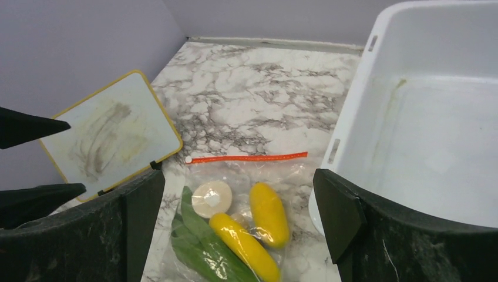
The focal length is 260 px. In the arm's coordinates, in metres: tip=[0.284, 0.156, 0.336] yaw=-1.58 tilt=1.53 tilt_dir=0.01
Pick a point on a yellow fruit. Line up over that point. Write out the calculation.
Yellow fruit: pixel (234, 235)
Going straight down, the gripper lands at: (314, 272)
Gap right in the picture: about -0.103 m
Gap up in the picture: about 0.046 m
Picture right, in the arm's axes = (cos(yaw), sin(yaw)) = (cos(-1.58), sin(-1.58)) = (-0.009, -1.000)
Picture up, in the arm's axes = (-sin(yaw), cos(yaw)) = (1.000, -0.009)
Move = gap right * picture right + gap up * picture up = -0.103 * (-0.009, -1.000) + 0.046 * (1.000, -0.009) = (0.047, 0.103) m
Goal = tip + move = (0.284, 0.156) + (0.047, 0.103) = (0.331, 0.259) m
Distance to move = sqrt(0.047^2 + 0.103^2) = 0.113 m
Lined up to begin with (within 0.02 m)? 0.113 >= 0.02, so no
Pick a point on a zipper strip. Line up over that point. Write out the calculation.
Zipper strip: pixel (273, 158)
Going straight down, the gripper lands at: (314, 272)
Gap right in the picture: about -0.047 m
Gap up in the picture: about 0.214 m
Picture right, in the arm's axes = (cos(yaw), sin(yaw)) = (cos(-1.58), sin(-1.58)) = (-0.009, -1.000)
Picture up, in the arm's axes = (-sin(yaw), cos(yaw)) = (1.000, -0.009)
Move = gap right * picture right + gap up * picture up = -0.047 * (-0.009, -1.000) + 0.214 * (1.000, -0.009) = (0.214, 0.045) m
Goal = tip + move = (0.284, 0.156) + (0.214, 0.045) = (0.498, 0.201) m
Distance to move = sqrt(0.214^2 + 0.045^2) = 0.219 m
Lined up to begin with (within 0.02 m)? 0.219 >= 0.02, so no
